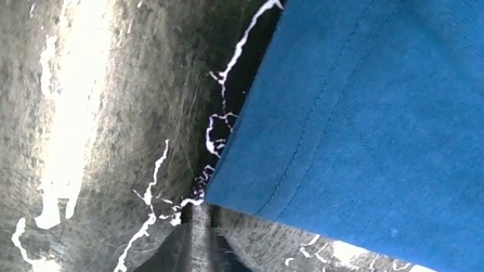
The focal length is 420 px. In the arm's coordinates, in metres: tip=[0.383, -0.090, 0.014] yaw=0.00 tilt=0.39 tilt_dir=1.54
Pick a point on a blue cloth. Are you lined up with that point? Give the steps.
Blue cloth: at (391, 132)
Where the gripper would land: (198, 233)
Error right in the image: about 0.059 m
Error up in the image: about 0.041 m
Image right, in the arm's axes = (cos(yaw), sin(yaw)) = (cos(0.00), sin(0.00)) = (1.000, 0.000)
Image up, in the arm's axes = (-sin(yaw), cos(yaw)) = (0.000, 1.000)
Move = error right * image right + error up * image up = 0.059 * (1.000, 0.000) + 0.041 * (0.000, 1.000) = (0.059, 0.041) m
Goal = tip + move = (0.383, -0.090) + (0.059, 0.041) = (0.442, -0.049) m
Length of the move = sqrt(0.059^2 + 0.041^2) = 0.072 m
Lined up (within 0.02 m)? 0.072 >= 0.02, so no
